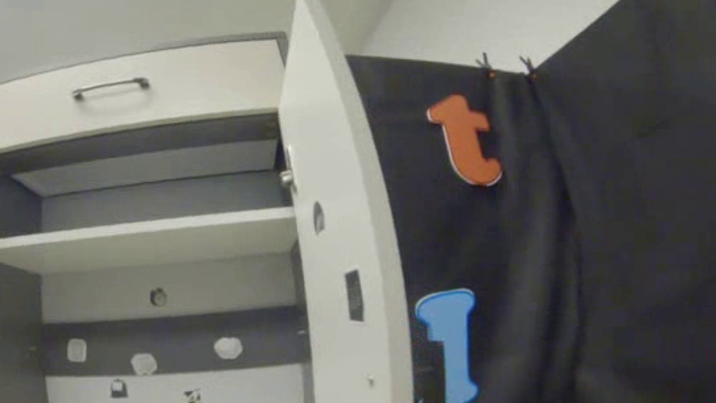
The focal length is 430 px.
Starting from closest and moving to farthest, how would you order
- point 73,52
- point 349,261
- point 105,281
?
point 349,261, point 105,281, point 73,52

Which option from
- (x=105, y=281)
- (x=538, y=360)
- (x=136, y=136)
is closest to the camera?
(x=136, y=136)

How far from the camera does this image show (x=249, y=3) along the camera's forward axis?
1881 mm

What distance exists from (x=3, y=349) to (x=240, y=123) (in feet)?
1.754

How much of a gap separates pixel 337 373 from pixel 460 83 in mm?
1051

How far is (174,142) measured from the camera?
0.589 m

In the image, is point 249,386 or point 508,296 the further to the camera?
point 508,296

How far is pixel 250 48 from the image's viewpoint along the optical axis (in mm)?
616

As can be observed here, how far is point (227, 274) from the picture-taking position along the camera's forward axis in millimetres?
742

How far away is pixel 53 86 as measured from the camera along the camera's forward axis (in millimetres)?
497

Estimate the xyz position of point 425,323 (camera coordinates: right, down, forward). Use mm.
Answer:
(164, 292, 903)

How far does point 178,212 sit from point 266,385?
411 mm

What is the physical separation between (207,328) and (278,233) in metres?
0.266

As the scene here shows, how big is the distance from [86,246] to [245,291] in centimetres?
32.6

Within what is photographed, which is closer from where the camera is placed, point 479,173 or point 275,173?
point 275,173

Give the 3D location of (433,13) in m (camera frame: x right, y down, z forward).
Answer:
(0.439, -0.986, 1.816)

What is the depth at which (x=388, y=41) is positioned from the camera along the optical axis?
221.7cm

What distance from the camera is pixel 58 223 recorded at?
664 millimetres

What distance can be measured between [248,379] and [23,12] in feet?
6.444

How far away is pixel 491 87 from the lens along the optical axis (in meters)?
1.212

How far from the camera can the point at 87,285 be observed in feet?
2.115

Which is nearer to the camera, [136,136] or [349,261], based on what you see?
[349,261]

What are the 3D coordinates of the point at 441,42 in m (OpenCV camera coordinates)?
(0.437, -0.802, 1.792)
